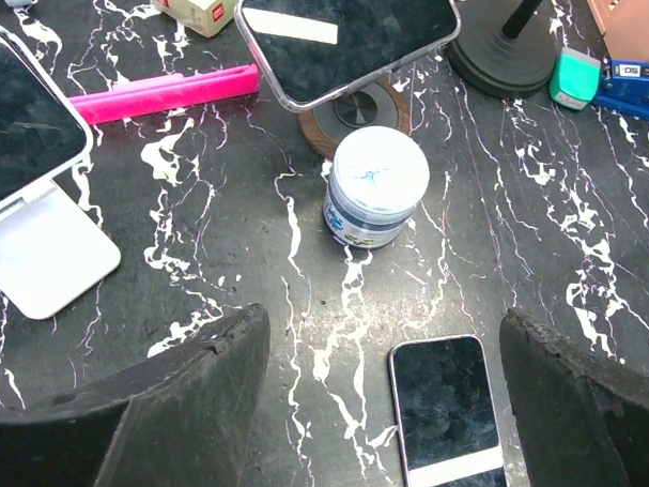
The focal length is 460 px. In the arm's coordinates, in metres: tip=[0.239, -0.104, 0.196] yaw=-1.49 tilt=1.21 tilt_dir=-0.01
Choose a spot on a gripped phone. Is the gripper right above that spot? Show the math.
Gripped phone: at (19, 138)
Where the gripper would land: (324, 369)
Gap right in the picture ≈ -0.169 m
Gap up in the picture ≈ 0.103 m
Picture right, in the arm's axes = (cos(yaw), sin(yaw)) = (cos(-1.49), sin(-1.49)) = (0.081, -0.997)
Picture up, in the arm's axes = (-sin(yaw), cos(yaw)) = (0.997, 0.081)
Move = gap right × picture right + gap up × picture up = -0.169 × (0.081, -0.997) + 0.103 × (0.997, 0.081) = (0.089, 0.177) m
Target = tip + move = (0.239, -0.104) + (0.089, 0.177) = (0.328, 0.073) m
Distance to move = √(0.089² + 0.177²) = 0.198 m
Lined up (within 0.02 m)? 0.198 ≥ 0.02, so no
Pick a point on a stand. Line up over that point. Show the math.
Stand: at (500, 54)
Where the gripper would land: (324, 369)
Gap right in the picture ≈ 0.150 m
Gap up in the picture ≈ 0.287 m
Picture right, in the arm's axes = (cos(yaw), sin(yaw)) = (cos(-1.49), sin(-1.49)) = (0.081, -0.997)
Picture up, in the arm's axes = (-sin(yaw), cos(yaw)) = (0.997, 0.081)
Move = gap right × picture right + gap up × picture up = 0.150 × (0.081, -0.997) + 0.287 × (0.997, 0.081) = (0.298, -0.126) m
Target = tip + move = (0.239, -0.104) + (0.298, -0.126) = (0.537, -0.230) m
Distance to move = √(0.298² + (-0.126)²) = 0.324 m
Lined up to begin with (within 0.02 m)? 0.324 ≥ 0.02, so no
